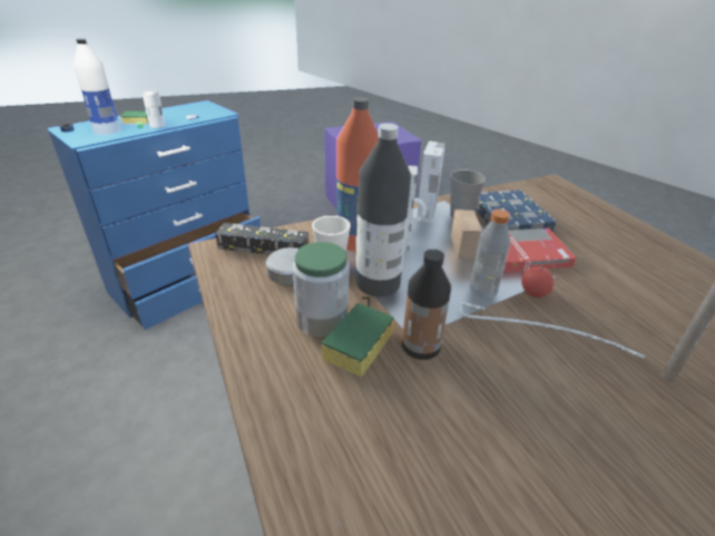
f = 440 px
[request] Say the depth of the point at x=387, y=334. (Unit: centimeters)
[reply] The range from the camera to the point at x=387, y=334 is 73.2 cm.
[request] Say the depth of the point at x=332, y=168. (Unit: centimeters)
[reply] The range from the camera to the point at x=332, y=168 is 272.2 cm.
[request] Say the depth of the box at pixel x=466, y=234. (Unit: centimeters)
[reply] The range from the camera to the box at pixel x=466, y=234 is 90.8 cm.
[request] Say the depth of the jar at pixel x=321, y=288. (Unit: centimeters)
[reply] The range from the camera to the jar at pixel x=321, y=288 is 68.3 cm.
[request] Say the depth of the point at x=36, y=299. (Unit: centimeters)
[reply] The range from the camera to the point at x=36, y=299 is 208.6 cm.
